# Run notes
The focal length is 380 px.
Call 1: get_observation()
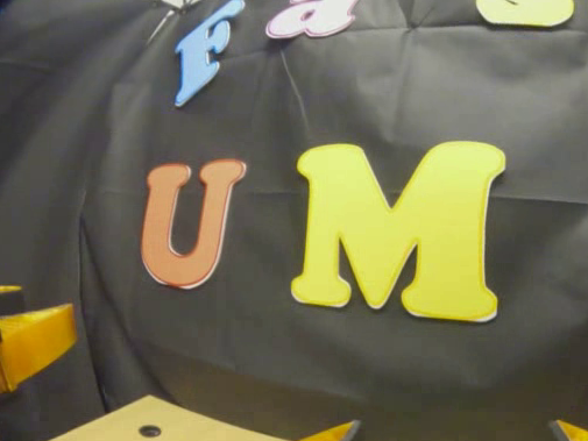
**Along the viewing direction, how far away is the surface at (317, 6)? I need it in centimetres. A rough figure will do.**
The camera is 74 cm from the surface at (317, 6).

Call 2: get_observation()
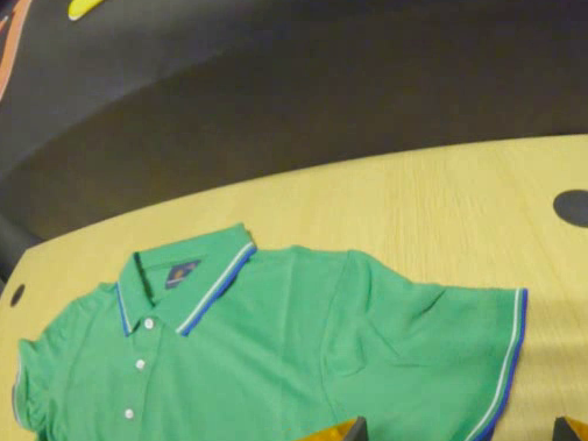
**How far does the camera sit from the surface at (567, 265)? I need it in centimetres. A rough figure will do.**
Somewhere near 20 cm.

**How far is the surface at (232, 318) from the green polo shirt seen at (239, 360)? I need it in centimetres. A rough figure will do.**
Around 4 cm, point to point.

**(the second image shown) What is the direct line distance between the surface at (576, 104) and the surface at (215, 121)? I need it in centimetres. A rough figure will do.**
Around 40 cm, point to point.

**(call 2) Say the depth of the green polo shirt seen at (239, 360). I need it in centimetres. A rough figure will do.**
It's about 25 cm away.

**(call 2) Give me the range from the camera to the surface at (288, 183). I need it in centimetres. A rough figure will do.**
Roughly 44 cm.

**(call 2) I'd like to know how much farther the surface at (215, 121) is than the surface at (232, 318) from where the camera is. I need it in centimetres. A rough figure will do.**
About 12 cm.

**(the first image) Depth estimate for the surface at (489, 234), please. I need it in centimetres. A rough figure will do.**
49 cm.

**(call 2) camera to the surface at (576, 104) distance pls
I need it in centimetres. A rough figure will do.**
It's 30 cm away.

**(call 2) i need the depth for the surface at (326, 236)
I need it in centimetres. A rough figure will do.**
Depth: 33 cm.

